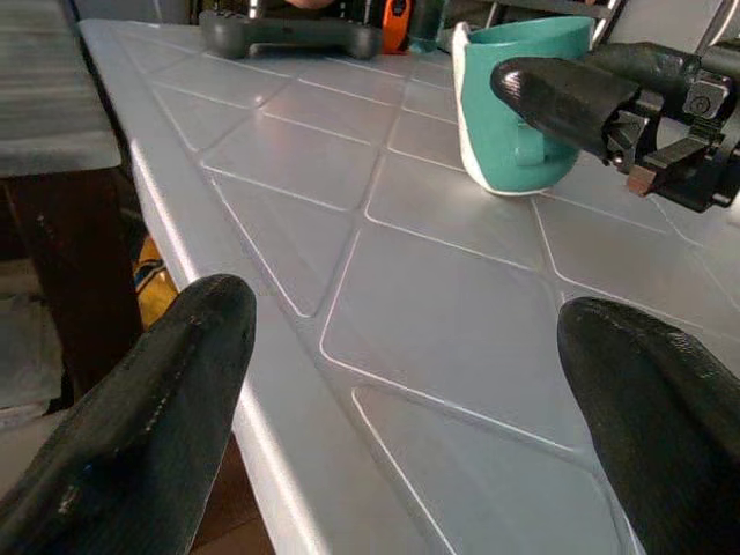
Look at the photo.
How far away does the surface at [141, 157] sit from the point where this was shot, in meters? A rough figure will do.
Approx. 0.28 metres.
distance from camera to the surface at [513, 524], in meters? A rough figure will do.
Approx. 0.13 metres.
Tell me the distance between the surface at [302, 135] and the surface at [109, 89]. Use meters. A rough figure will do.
Approx. 0.16 metres.
